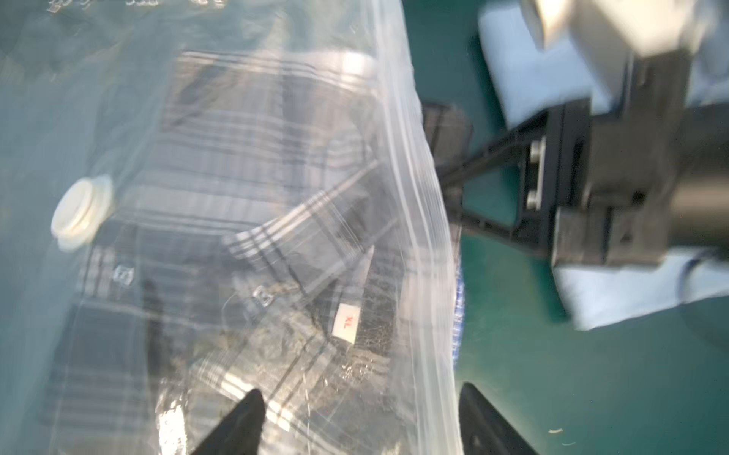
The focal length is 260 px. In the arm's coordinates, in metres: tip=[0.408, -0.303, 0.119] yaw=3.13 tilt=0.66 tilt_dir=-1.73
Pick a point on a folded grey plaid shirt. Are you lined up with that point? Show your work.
Folded grey plaid shirt: pixel (245, 165)
Spot straight below the gripper: (349, 331)
Gap right in the picture: about -0.081 m
Gap up in the picture: about 0.114 m
Picture right, in the arm's axes = (cos(yaw), sin(yaw)) = (cos(3.13), sin(3.13)) = (-1.000, 0.012)
Picture up, in the arm's axes = (-sin(yaw), cos(yaw)) = (-0.012, -1.000)
Move = gap right * picture right + gap up * picture up = -0.081 * (-1.000, 0.012) + 0.114 * (-0.012, -1.000) = (0.080, -0.115) m
New position = tip + move = (0.408, -0.303) + (0.080, -0.115) = (0.488, -0.418) m
Length of the move = sqrt(0.080^2 + (-0.115)^2) = 0.140 m
Lined up (within 0.02 m)? 0.140 >= 0.02, so no
